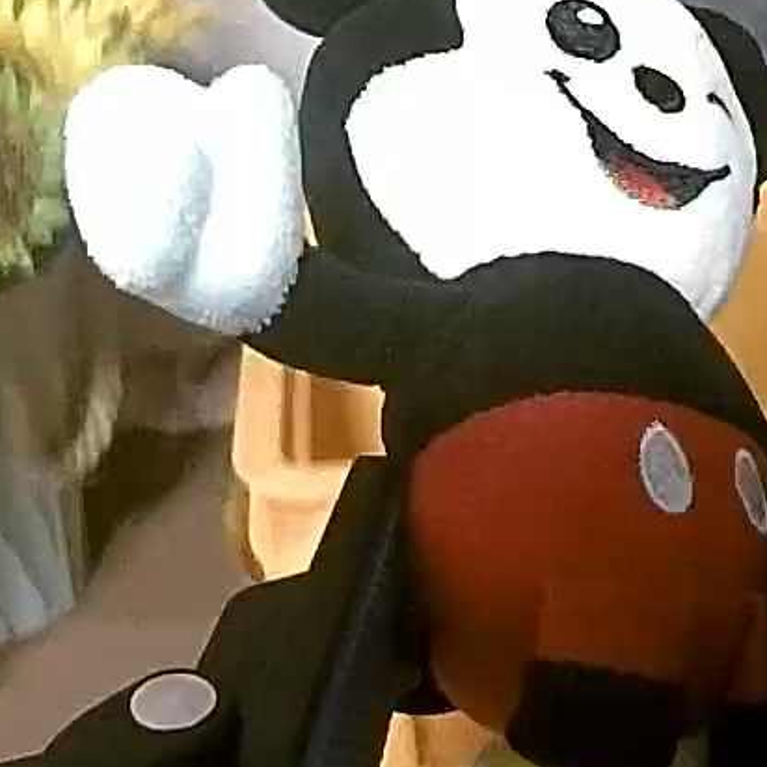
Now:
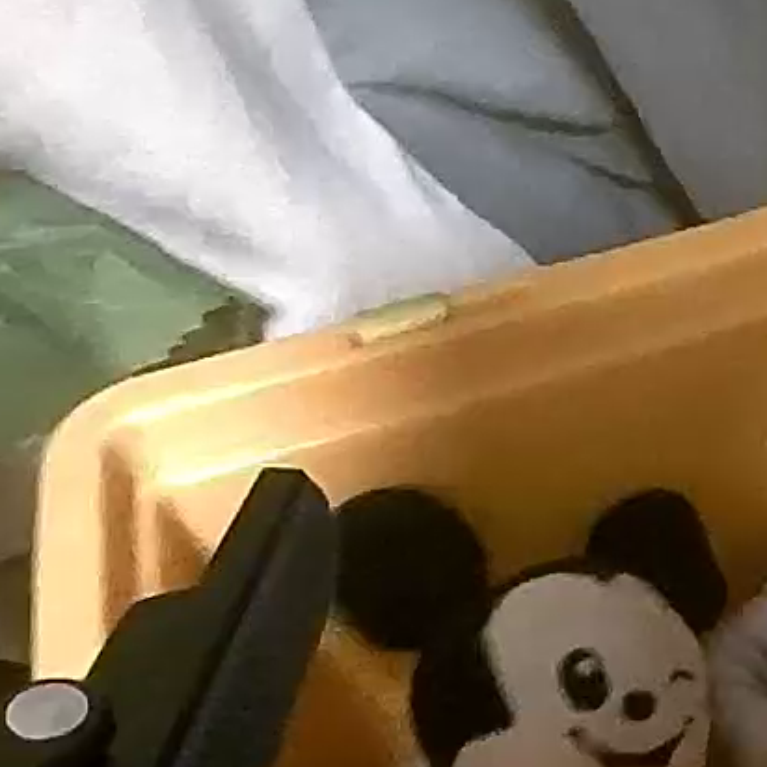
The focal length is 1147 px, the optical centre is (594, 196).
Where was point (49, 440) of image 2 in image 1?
hidden
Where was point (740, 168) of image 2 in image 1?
hidden
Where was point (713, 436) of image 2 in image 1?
hidden
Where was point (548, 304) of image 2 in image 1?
hidden
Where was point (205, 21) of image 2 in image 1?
hidden
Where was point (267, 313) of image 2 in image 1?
hidden
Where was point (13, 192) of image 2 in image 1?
hidden
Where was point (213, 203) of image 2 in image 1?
hidden
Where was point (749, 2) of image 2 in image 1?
hidden
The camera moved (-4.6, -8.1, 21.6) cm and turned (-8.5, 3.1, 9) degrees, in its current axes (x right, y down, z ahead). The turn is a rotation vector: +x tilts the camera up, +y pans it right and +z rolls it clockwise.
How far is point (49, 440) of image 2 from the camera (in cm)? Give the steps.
Same point in image 1: hidden, so can't triangulate
Estimated depth ~ 20.7 cm
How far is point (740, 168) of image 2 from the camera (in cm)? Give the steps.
Same point in image 1: hidden, so can't triangulate
Estimated depth ~ 28.8 cm
